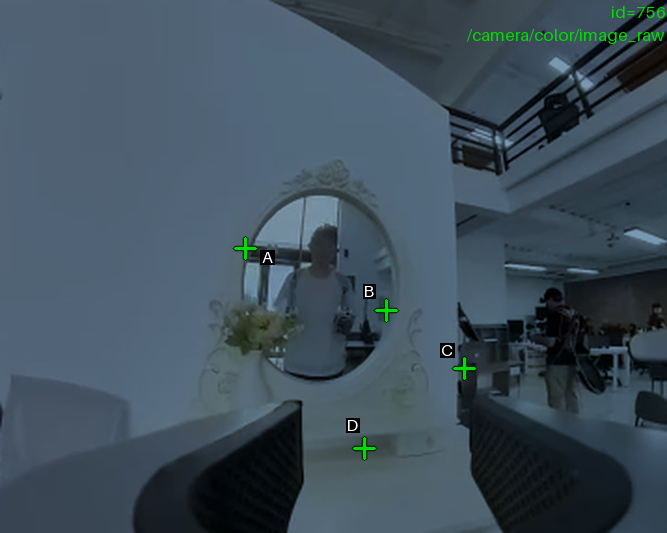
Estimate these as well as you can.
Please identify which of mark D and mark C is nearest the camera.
Closer: mark D

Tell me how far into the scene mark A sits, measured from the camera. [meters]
0.78 m.

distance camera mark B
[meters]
It's about 0.86 m away.

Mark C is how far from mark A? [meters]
That's roughly 3.60 m.

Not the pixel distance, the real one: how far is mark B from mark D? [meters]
Looks like 0.42 m.

